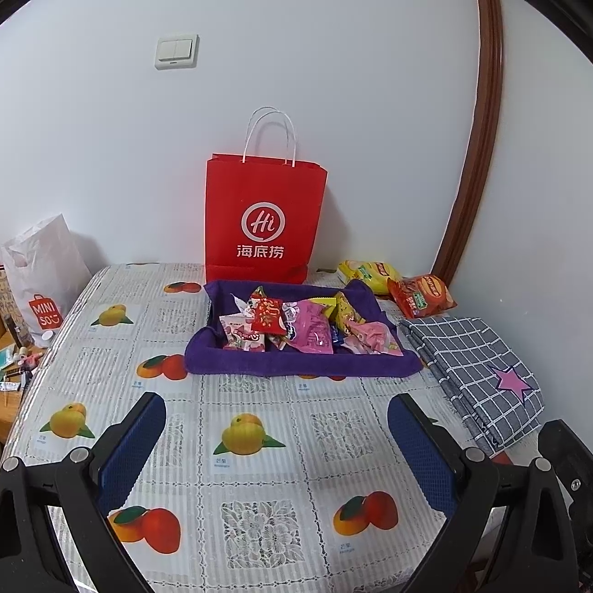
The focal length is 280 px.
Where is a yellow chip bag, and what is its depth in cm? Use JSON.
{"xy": [368, 274], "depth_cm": 64.4}
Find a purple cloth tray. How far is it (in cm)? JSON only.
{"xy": [299, 367], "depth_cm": 41.3}
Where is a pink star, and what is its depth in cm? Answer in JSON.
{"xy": [513, 383], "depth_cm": 40.4}
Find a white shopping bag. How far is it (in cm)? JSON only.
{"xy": [42, 278], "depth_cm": 46.0}
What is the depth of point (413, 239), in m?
0.73
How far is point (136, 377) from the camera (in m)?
0.38
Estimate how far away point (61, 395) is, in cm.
31.4
